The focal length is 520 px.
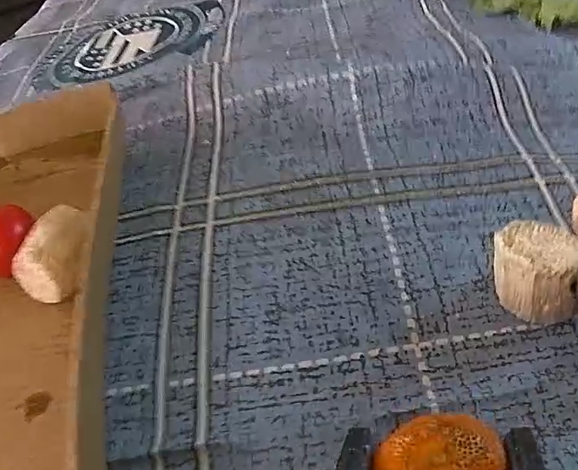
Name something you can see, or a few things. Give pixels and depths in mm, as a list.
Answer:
- cardboard tray [96,262]: 168 mm
- tomato [1,239]: 191 mm

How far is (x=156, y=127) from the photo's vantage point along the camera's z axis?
0.27 meters

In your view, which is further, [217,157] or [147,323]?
[217,157]

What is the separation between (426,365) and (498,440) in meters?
0.05

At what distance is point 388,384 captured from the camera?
0.15 meters

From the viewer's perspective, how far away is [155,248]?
0.21 metres

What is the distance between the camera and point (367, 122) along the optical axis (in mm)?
251

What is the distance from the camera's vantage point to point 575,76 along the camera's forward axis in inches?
10.52

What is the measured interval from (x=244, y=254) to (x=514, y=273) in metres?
0.10

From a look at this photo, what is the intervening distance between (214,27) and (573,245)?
0.31 metres

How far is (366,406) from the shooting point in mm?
147

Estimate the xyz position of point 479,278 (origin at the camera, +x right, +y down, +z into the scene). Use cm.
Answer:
(6.7, 1.5, 17.6)

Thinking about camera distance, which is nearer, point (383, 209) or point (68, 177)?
point (383, 209)

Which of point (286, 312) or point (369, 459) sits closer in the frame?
point (369, 459)

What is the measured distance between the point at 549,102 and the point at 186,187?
0.19 metres

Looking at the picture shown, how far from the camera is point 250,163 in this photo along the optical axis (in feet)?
0.79

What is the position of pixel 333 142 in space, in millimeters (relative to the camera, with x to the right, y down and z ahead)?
(20, -43, 244)

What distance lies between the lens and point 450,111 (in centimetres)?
24.8
